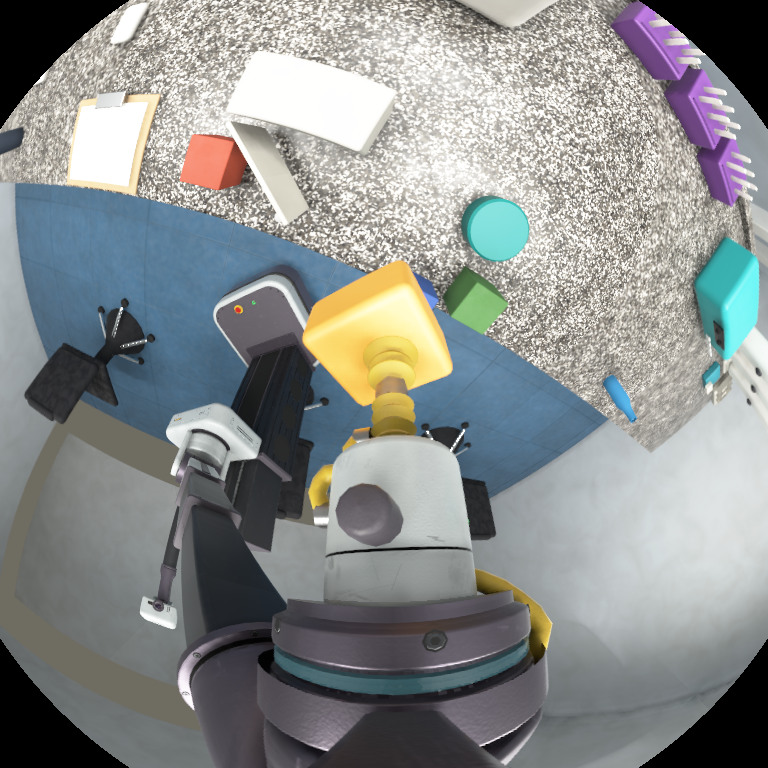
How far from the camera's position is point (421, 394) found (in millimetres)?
2043

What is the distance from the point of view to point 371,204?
446 mm

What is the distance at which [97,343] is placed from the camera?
151.5 cm

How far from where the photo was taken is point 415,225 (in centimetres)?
47.7

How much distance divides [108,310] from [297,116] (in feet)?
7.590

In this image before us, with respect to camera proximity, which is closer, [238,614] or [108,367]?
[238,614]

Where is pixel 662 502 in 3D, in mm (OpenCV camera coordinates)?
(2676, 1139, 1517)

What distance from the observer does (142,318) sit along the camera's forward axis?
4.693ft

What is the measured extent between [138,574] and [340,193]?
524.0 cm

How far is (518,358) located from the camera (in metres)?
1.806

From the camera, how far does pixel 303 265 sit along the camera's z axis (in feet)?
4.342

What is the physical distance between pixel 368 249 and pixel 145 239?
5.254ft

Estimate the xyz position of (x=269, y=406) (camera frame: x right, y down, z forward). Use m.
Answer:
(-0.472, 0.093, 1.077)

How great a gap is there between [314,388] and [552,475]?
9.845 ft

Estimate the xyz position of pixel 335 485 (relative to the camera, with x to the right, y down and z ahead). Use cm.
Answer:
(-1.3, 2.8, 7.1)

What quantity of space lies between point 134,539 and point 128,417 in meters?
2.293

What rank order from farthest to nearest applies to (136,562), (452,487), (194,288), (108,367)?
(136,562)
(108,367)
(194,288)
(452,487)

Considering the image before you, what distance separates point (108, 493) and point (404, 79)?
226.40 inches

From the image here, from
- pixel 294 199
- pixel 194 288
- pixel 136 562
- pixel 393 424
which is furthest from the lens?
pixel 136 562

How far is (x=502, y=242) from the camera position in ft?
1.475

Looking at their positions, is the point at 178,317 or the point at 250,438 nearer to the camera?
the point at 250,438

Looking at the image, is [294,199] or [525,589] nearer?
[294,199]

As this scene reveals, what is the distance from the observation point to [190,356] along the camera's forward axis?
170.9cm
